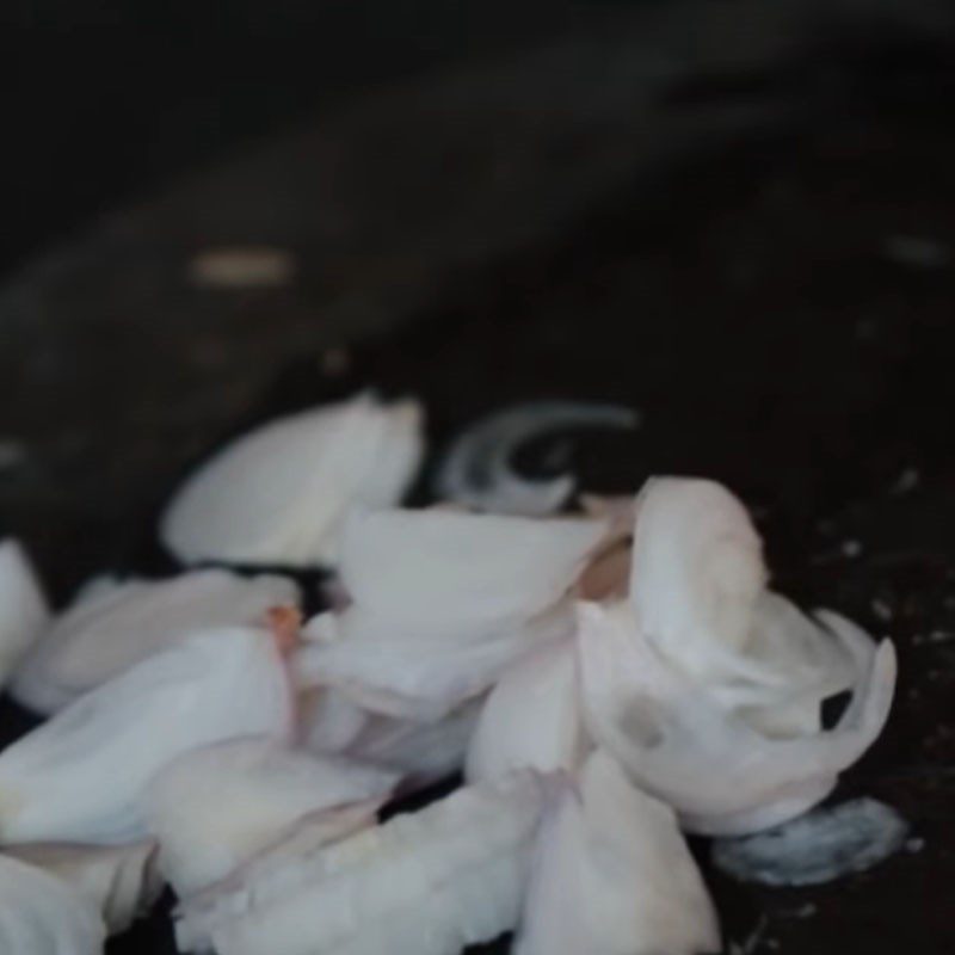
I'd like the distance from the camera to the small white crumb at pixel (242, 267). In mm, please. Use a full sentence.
The distance between the lens and the small white crumb at pixel (242, 267) is 435 millimeters.

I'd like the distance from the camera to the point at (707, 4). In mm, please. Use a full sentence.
The distance between the lens and the point at (707, 4) is 477 millimeters.

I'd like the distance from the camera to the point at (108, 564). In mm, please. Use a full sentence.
The distance between the lens and the point at (108, 564) is 382 millimeters.

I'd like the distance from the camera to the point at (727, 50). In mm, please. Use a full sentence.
The distance between the lens and the point at (727, 50) is 465 millimeters.

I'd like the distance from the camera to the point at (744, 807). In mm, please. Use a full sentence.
The distance between the lens and the point at (744, 807) is 324 millimeters.

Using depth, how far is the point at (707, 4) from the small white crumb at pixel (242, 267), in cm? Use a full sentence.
The distance from the point at (707, 4) to the small white crumb at pixel (242, 267) is 7.8 centimeters.

